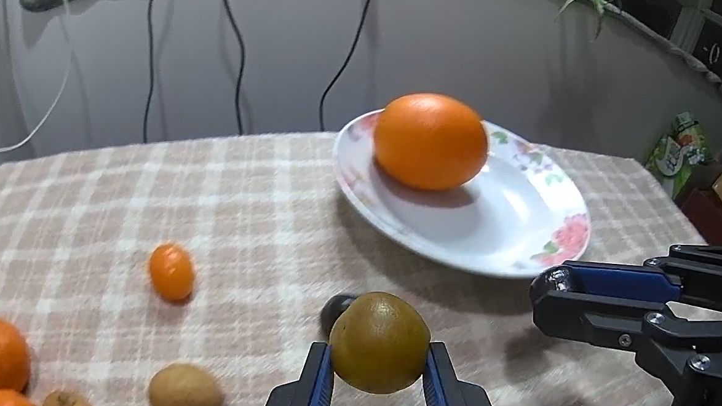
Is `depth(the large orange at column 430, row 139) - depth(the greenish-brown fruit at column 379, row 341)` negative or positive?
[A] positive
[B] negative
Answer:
[A] positive
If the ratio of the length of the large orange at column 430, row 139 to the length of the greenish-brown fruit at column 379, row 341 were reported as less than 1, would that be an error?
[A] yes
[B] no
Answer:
[A] yes
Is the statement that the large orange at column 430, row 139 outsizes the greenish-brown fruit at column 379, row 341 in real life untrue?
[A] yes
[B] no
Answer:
[B] no
